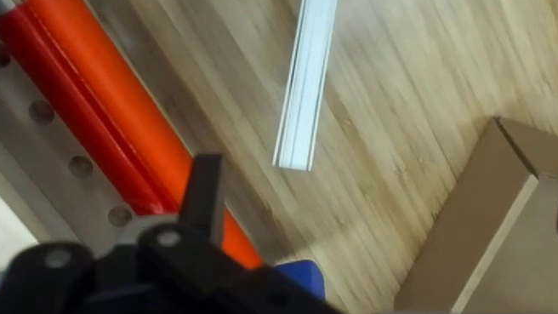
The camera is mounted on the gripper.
Input: Need to know if the point at column 180, row 288 is further from the camera than the point at column 360, row 90. (Y/N)
Output: N
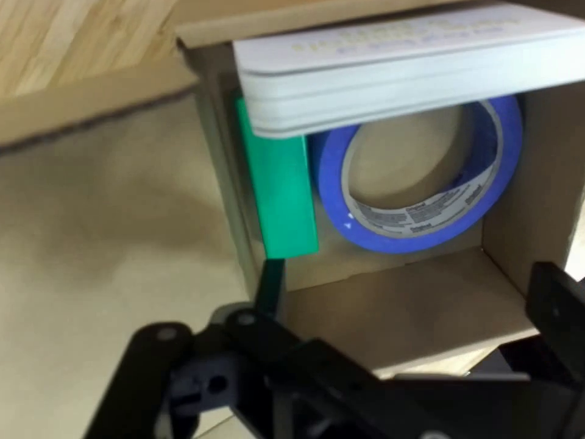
Input: Need to know if the point at column 145, row 227 is further from the camera than the point at column 143, row 330. (Y/N)
Output: Y
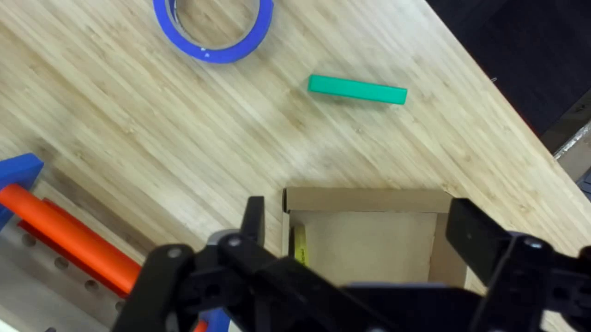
Input: Need to know if the point at column 380, row 20 is further from the camera than the point at column 530, row 52. (Y/N)
Output: N
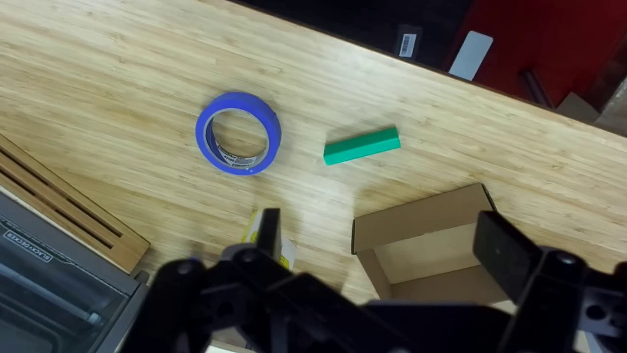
Input: Need to know if the point at column 408, row 217 is further from the camera than the point at column 192, row 274. (Y/N)
Output: Y
